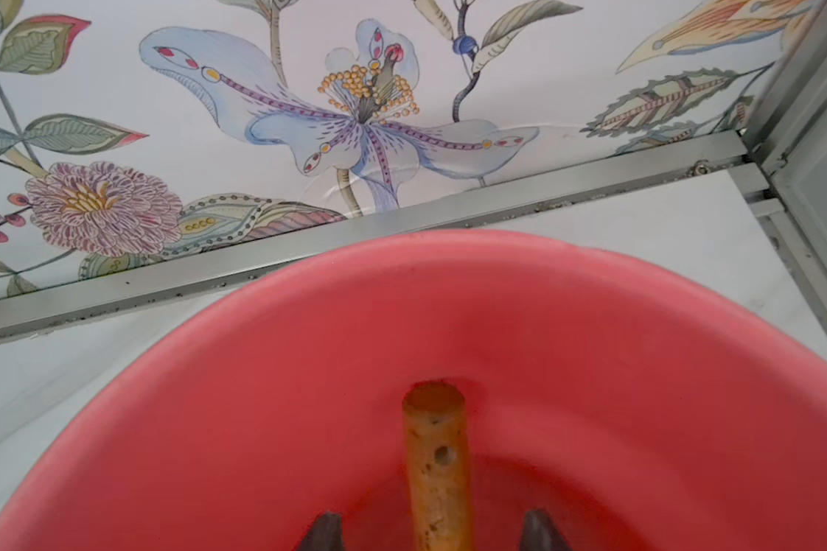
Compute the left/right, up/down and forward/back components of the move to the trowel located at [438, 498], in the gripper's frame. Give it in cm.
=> Right by 0.3cm, then down by 5.2cm, then forward by 5.3cm
